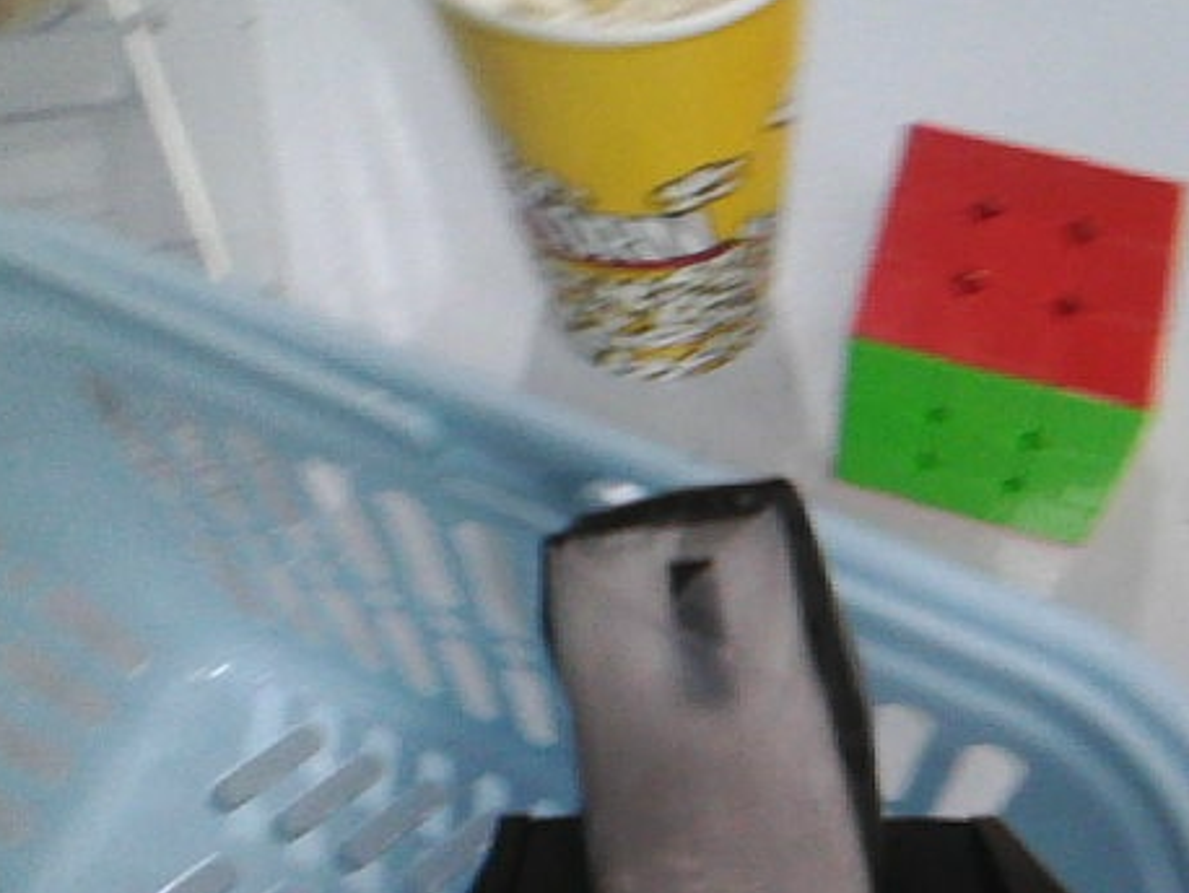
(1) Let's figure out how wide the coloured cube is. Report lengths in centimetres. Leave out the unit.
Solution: 8.5
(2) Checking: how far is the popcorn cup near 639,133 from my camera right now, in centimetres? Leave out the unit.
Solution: 33.4
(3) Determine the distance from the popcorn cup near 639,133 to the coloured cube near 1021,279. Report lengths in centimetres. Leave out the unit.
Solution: 12.0
